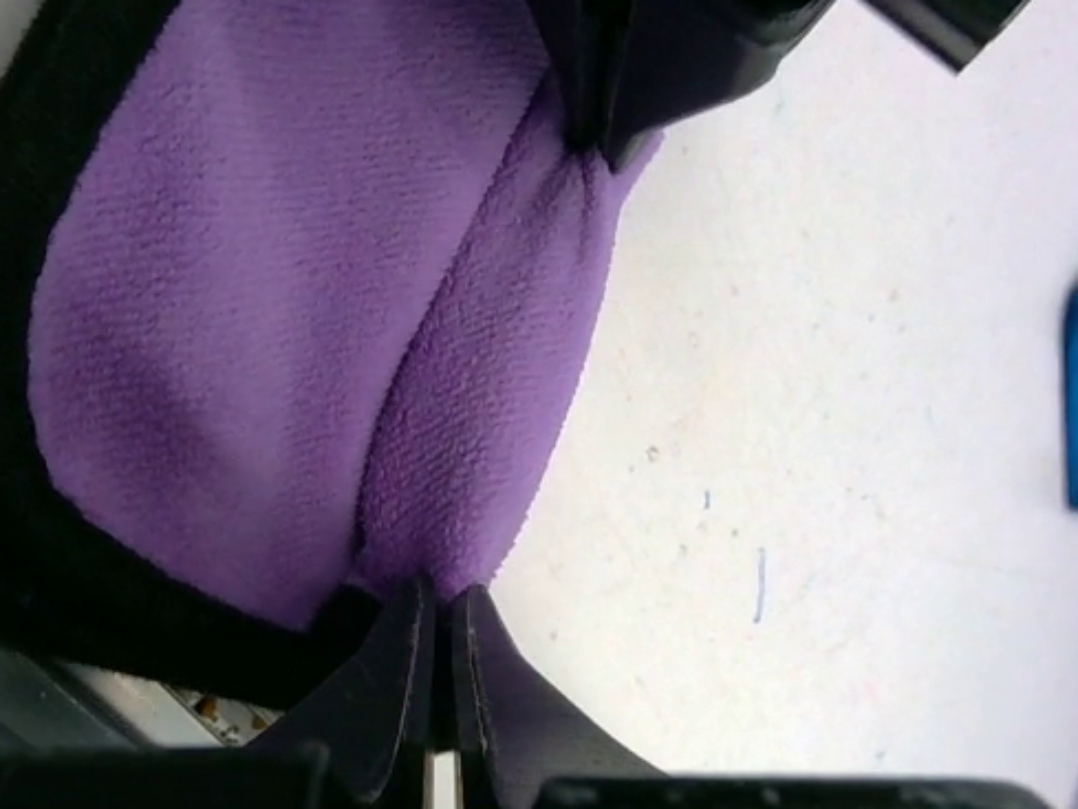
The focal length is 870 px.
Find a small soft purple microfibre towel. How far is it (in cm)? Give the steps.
Pixel: (325, 278)
Edges: (84, 173), (580, 364)
Span in the image = √((580 − 84)² + (364 − 173)²) = 532 px
Physical span ≈ 9.0 cm
Depth = focal length × physical span ÷ span in the image = 870 × 9.0 ÷ 532 = 14.7 cm
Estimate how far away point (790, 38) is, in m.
0.10
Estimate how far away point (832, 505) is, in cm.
30.5
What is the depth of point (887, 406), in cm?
32.8
